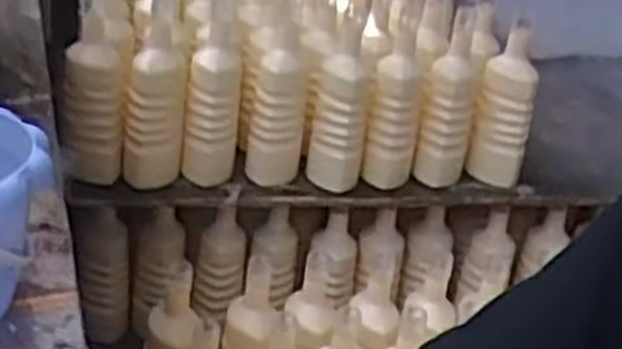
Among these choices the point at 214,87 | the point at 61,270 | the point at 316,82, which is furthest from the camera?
the point at 316,82

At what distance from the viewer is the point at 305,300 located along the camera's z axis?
1.286m

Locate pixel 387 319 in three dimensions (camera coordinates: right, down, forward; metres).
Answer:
(0.100, 0.191, 1.282)

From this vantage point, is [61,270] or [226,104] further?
[226,104]

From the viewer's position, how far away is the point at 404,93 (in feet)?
4.643

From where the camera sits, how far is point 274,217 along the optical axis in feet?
4.679

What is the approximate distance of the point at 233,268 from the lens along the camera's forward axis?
4.866 ft

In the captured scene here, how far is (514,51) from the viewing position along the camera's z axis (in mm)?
1446

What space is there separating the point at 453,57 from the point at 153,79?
1.415 ft

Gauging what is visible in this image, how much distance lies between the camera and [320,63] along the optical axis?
4.733 ft

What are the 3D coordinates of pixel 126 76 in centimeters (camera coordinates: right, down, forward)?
(-23.8, -12.6, 124.5)

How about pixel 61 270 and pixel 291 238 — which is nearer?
pixel 61 270

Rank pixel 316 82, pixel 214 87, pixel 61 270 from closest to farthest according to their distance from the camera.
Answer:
pixel 61 270, pixel 214 87, pixel 316 82

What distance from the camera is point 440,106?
1389 mm

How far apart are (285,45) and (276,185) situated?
206 mm

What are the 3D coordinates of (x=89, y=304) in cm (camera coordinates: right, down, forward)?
(-33.1, 19.4, 144.1)

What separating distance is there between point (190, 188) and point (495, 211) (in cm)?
48.1

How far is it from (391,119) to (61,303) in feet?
2.801

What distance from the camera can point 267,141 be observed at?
54.77 inches

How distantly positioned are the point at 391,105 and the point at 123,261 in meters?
0.450

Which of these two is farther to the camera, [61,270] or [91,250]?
[91,250]

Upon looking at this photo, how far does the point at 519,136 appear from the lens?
143.4 cm

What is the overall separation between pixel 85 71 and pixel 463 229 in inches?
25.80
